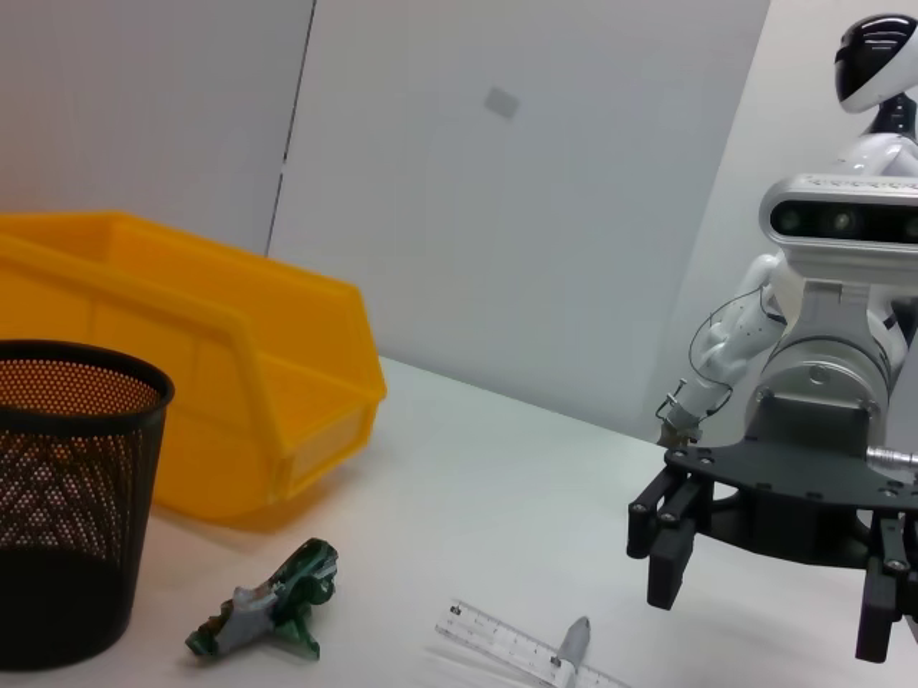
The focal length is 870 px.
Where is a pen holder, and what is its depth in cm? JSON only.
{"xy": [65, 518], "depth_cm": 32.2}
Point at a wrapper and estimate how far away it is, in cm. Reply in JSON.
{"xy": [264, 621], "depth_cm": 37.7}
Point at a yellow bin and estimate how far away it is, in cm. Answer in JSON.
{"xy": [217, 387], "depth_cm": 44.8}
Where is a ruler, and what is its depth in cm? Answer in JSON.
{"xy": [511, 645], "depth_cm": 42.3}
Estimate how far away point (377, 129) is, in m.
0.86
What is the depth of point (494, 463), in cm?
67.1
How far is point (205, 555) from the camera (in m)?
0.45
